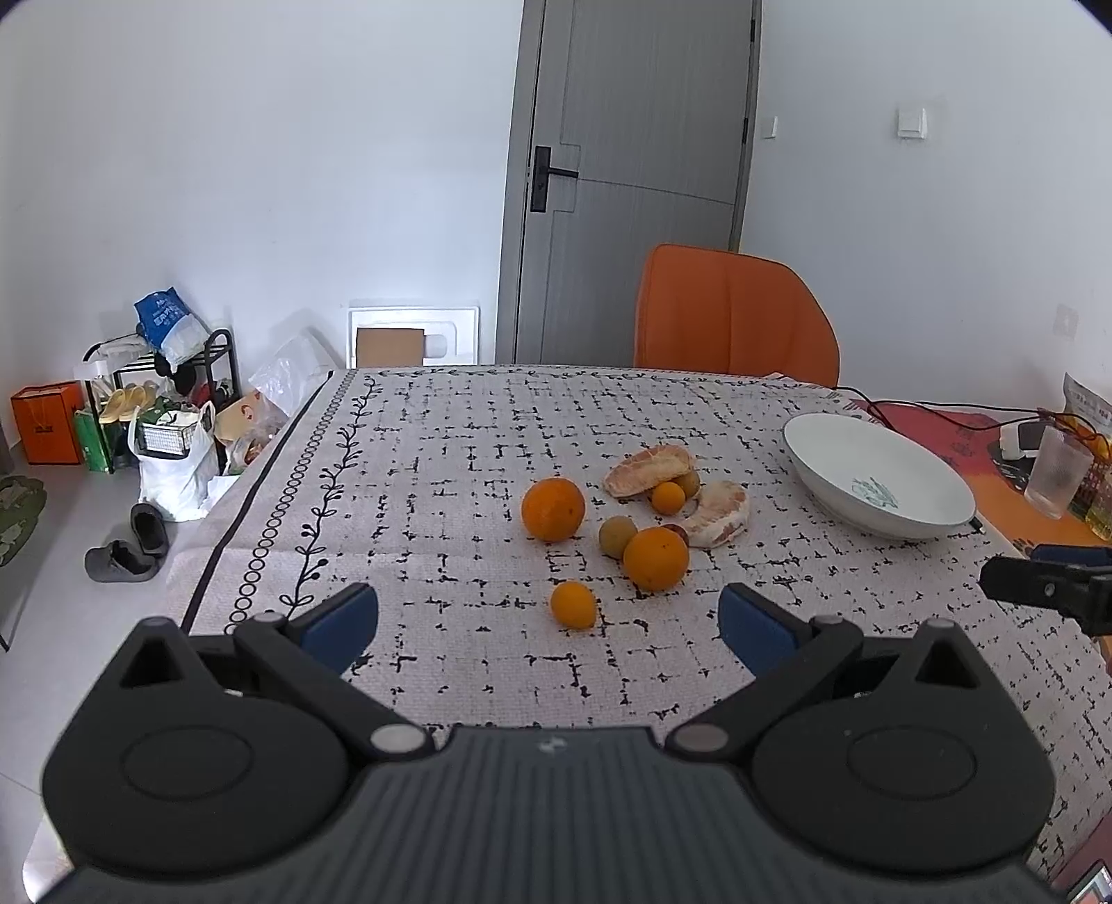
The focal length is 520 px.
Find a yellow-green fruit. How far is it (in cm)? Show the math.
Position in the image: (616, 532)
Opposite edges: (603, 553), (626, 517)
Size in the image = √((626 - 603)² + (553 - 517)²) = 43 px
Physical size ≈ 2.7 cm
Distance from the camera = focal length × physical size / size in the image = 520 × 2.7 / 43 = 32.7 cm
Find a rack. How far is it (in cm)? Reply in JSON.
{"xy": [217, 346], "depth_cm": 155.6}
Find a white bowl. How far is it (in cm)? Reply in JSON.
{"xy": [874, 478], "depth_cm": 44.6}
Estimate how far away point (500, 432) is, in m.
0.47
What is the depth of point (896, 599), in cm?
29.9
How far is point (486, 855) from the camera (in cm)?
4.0
